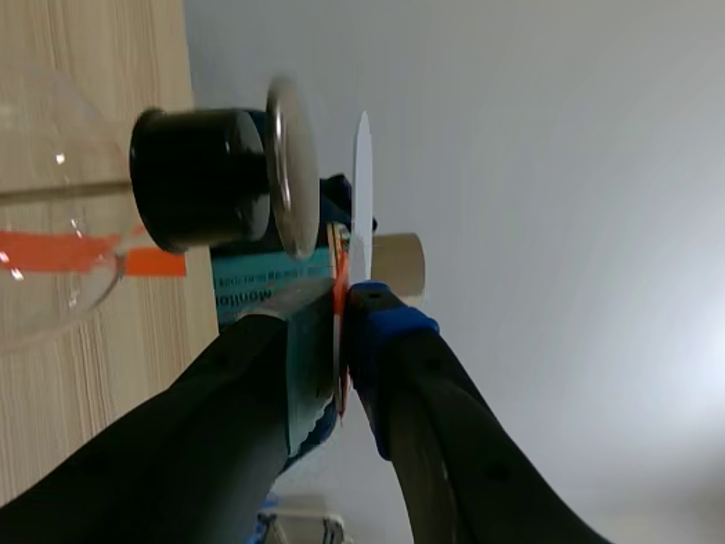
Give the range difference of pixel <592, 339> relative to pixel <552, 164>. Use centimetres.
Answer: 37.2
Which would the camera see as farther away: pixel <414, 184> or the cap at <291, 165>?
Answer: pixel <414, 184>
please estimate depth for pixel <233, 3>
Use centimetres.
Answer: 81.0
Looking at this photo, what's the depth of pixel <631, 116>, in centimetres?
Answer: 93.4
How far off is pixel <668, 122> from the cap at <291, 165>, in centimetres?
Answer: 101.6
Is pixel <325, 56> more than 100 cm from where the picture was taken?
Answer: no
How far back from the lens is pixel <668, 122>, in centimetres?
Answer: 93.9
